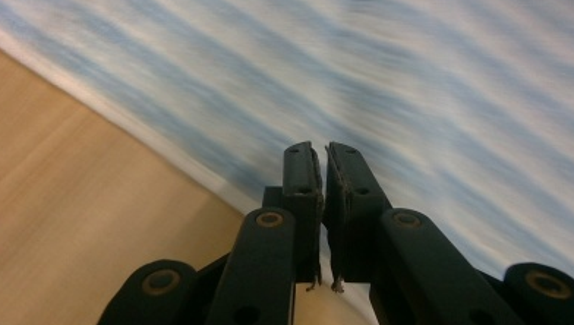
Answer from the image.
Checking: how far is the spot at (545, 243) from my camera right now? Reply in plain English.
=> The spot at (545, 243) appears at a camera distance of 0.143 m.
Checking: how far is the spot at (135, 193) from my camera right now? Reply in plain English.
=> The spot at (135, 193) appears at a camera distance of 0.141 m.
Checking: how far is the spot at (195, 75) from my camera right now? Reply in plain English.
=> The spot at (195, 75) appears at a camera distance of 0.150 m.
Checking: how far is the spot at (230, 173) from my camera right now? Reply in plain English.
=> The spot at (230, 173) appears at a camera distance of 0.144 m.
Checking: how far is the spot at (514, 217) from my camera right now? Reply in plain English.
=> The spot at (514, 217) appears at a camera distance of 0.145 m.
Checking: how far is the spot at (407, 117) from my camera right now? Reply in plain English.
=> The spot at (407, 117) appears at a camera distance of 0.150 m.
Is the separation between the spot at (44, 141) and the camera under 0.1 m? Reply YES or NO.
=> NO
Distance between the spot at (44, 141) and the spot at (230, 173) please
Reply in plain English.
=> Straight-line distance, the spot at (44, 141) to the spot at (230, 173): 0.086 m.
